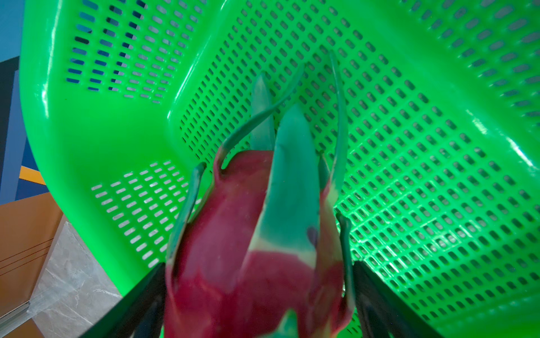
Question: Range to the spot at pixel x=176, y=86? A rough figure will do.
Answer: around 184 mm

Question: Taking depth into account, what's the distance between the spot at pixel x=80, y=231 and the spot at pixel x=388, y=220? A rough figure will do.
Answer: around 232 mm

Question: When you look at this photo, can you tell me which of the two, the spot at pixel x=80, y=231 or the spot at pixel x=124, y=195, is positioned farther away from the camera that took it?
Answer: the spot at pixel x=124, y=195

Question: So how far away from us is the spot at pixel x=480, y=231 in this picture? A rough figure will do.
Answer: around 128 mm

